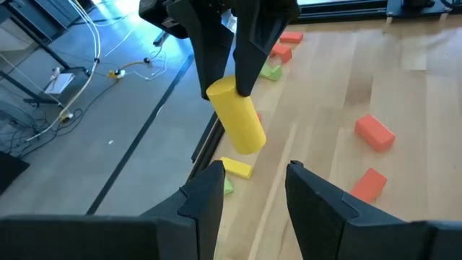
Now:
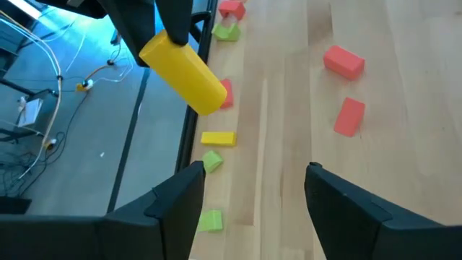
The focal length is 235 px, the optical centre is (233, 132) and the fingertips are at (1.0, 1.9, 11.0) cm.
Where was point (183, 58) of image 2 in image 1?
[243, 108]
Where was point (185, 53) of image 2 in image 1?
[246, 104]
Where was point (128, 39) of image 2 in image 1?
[201, 76]
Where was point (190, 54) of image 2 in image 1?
[249, 106]
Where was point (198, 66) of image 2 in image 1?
[252, 117]
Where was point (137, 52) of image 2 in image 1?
[205, 88]
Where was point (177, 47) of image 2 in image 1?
[241, 97]
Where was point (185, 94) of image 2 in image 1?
[232, 136]
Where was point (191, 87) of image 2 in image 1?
[241, 132]
